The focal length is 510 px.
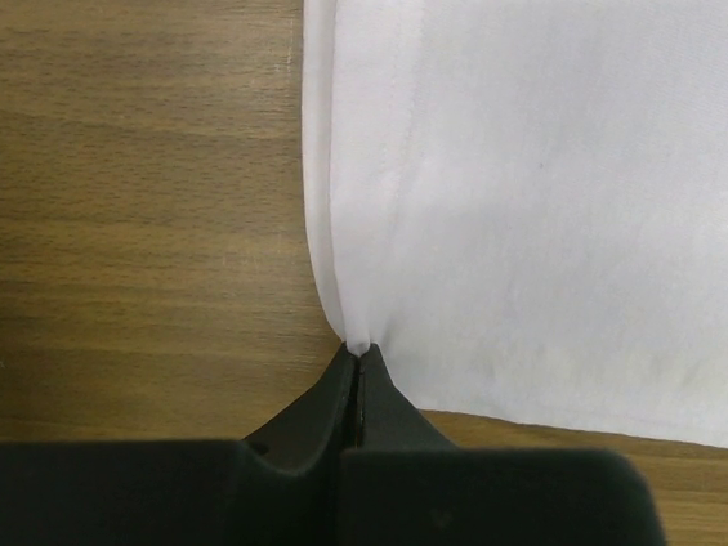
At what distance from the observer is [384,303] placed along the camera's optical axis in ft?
0.473

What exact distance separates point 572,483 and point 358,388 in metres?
0.079

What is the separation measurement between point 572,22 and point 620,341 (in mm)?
86

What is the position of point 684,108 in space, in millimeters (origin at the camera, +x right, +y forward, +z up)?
(78, 120, 40)

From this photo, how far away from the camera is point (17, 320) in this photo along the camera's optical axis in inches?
6.43

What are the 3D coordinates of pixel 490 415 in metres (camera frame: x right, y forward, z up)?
(0.040, 0.155, -0.045)

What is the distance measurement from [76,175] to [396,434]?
120mm

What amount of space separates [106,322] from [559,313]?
0.453 feet

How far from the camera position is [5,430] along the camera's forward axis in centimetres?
18.0

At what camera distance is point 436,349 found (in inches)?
5.81

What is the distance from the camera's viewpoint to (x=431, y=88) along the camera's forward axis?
12.5cm

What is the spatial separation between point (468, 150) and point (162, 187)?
0.276ft

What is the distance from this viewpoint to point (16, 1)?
0.131 metres

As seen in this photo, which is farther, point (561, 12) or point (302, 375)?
point (302, 375)

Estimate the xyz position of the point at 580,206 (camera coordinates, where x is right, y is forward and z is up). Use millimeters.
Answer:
(57, 131, 17)

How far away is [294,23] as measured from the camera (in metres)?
0.125

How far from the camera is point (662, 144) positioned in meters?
0.124

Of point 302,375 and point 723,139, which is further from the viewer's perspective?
point 302,375

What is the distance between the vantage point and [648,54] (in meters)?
0.117

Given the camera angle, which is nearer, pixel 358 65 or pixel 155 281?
pixel 358 65
